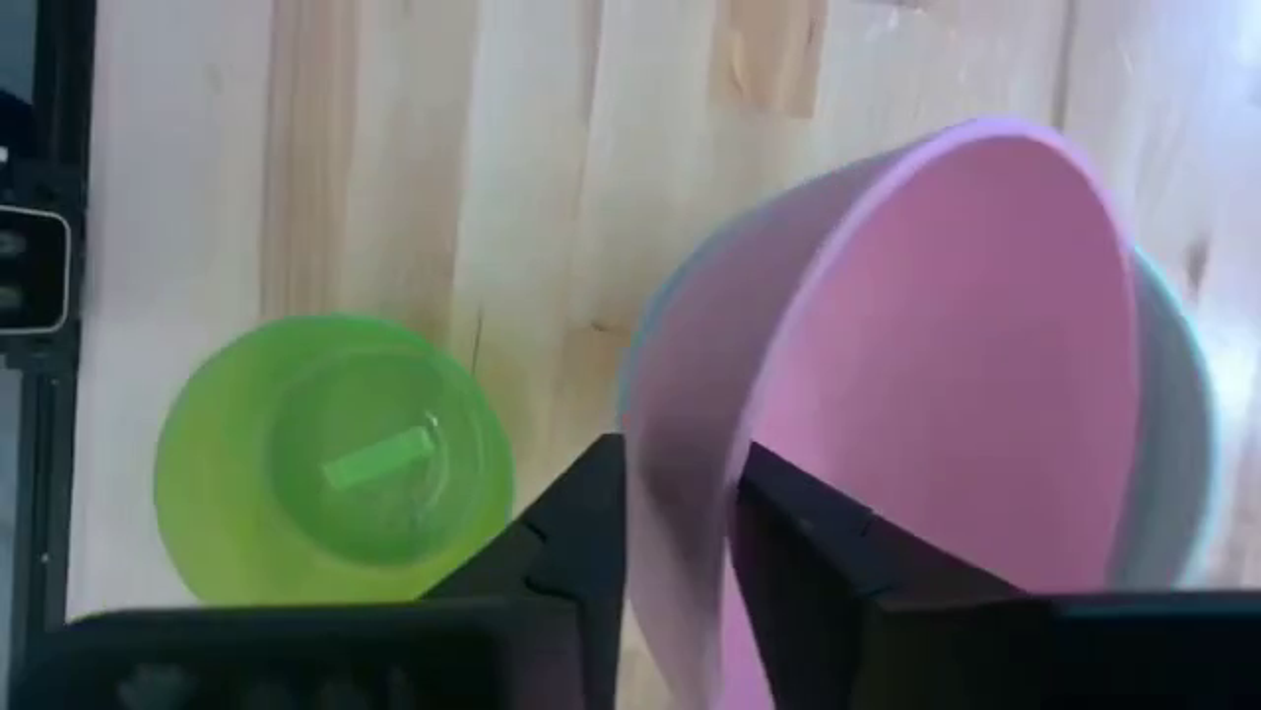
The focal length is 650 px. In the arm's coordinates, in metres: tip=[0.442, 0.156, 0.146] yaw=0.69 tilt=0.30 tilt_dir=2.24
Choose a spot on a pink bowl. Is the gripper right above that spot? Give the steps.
Pink bowl: pixel (895, 336)
Spot straight below the gripper: (688, 462)
Gap right in the image: about 0.058 m
Gap up in the image: about 0.020 m
Image right, in the arm's axes = (cos(yaw), sin(yaw)) = (cos(0.69), sin(0.69)) = (0.771, 0.637)
Image up, in the arm's axes = (-sin(yaw), cos(yaw)) = (-0.637, 0.771)
Move = gap right * image right + gap up * image up = 0.058 * (0.771, 0.637) + 0.020 * (-0.637, 0.771) = (0.032, 0.052) m
New position = tip + move = (0.442, 0.156) + (0.032, 0.052) = (0.474, 0.208) m
Length of the move = sqrt(0.032^2 + 0.052^2) = 0.061 m
Lined up (within 0.02 m)? 0.061 >= 0.02, so no
